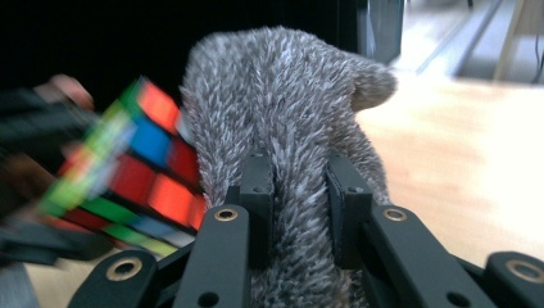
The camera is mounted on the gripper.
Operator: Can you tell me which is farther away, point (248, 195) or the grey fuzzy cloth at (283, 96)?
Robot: The grey fuzzy cloth at (283, 96)
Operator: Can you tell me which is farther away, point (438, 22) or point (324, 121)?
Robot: Point (438, 22)
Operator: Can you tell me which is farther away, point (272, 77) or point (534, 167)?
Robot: Point (534, 167)
